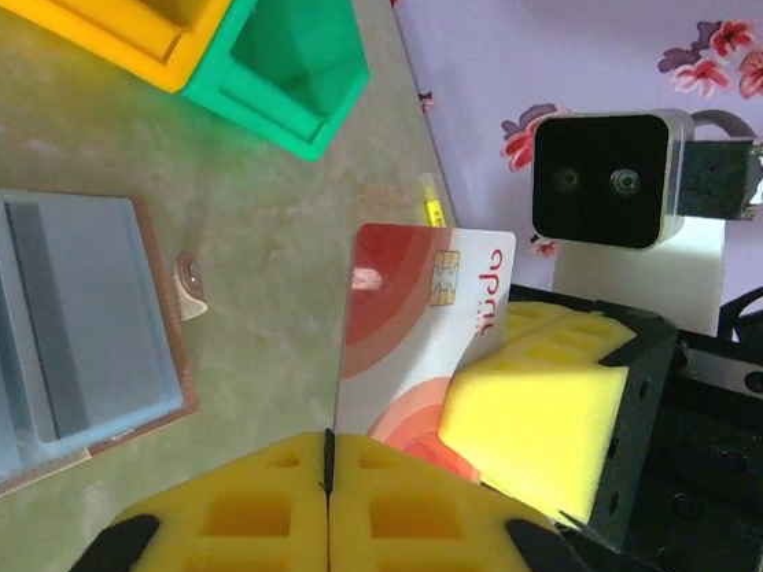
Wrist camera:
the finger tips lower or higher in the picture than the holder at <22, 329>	lower
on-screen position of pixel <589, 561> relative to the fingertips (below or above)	below
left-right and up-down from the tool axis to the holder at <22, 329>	left: 10.6 centimeters; down: 3.8 centimeters
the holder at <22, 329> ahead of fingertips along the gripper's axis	7.8 centimeters
